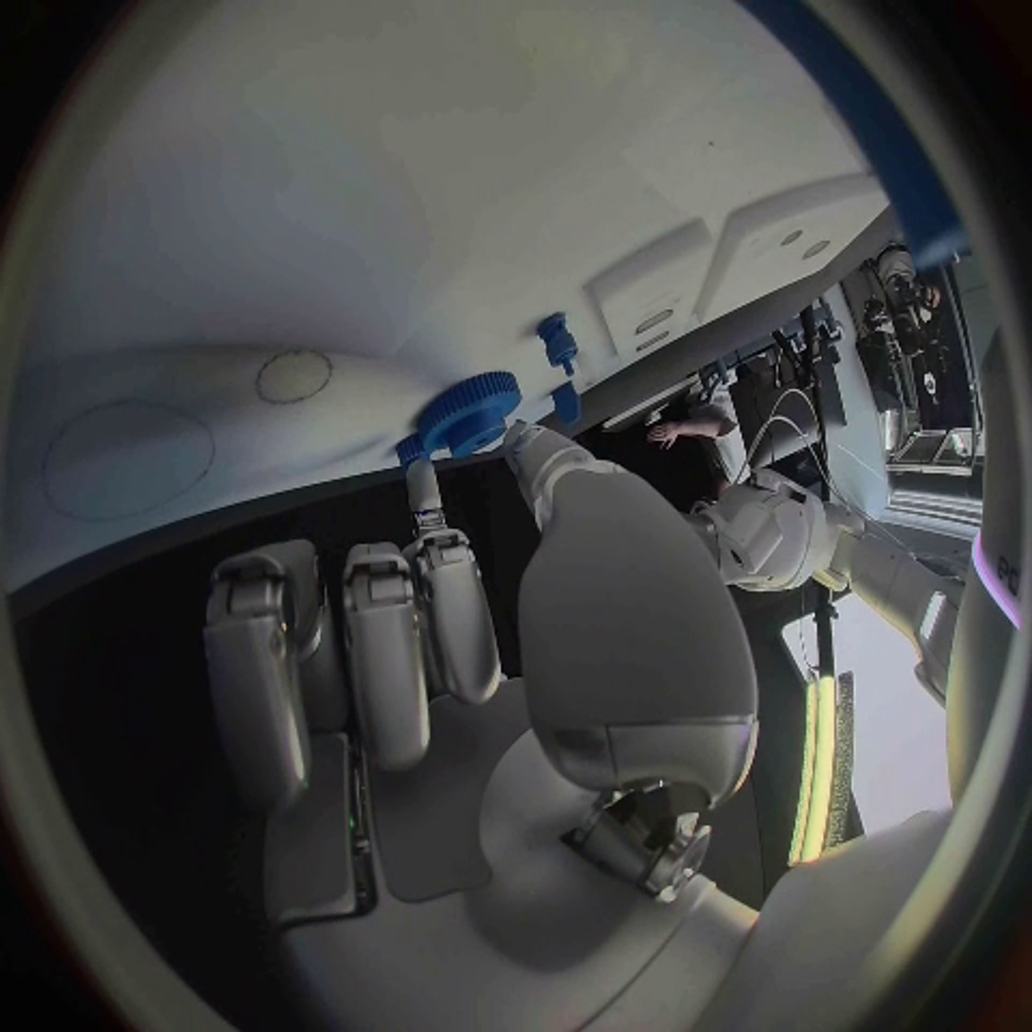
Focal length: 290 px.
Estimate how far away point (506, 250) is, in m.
0.065
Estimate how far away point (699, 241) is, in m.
0.076
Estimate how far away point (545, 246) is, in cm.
6.9
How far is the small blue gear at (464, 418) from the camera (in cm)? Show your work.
True size ≈ 5.5 cm
Edges: (423, 442), (518, 387)
Apparent size = √((518 − 423)² + (442 − 387)²) = 110 px
Distance from the camera = focal length × true size ÷ apparent size = 290 × 5.5 ÷ 110 = 14.5 cm
